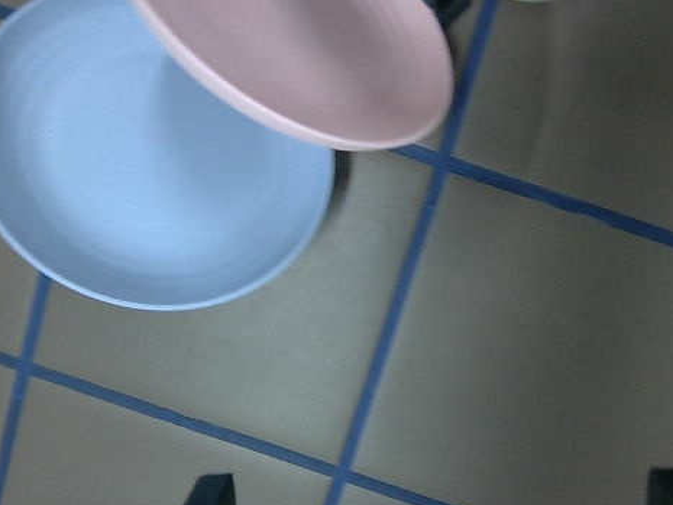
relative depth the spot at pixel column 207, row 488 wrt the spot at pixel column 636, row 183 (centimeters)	-29.7
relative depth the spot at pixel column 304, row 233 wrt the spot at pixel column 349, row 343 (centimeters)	-7.6
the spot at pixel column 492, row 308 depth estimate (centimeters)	46.4
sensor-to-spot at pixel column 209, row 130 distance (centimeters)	43.5
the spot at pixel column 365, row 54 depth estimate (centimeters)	39.8
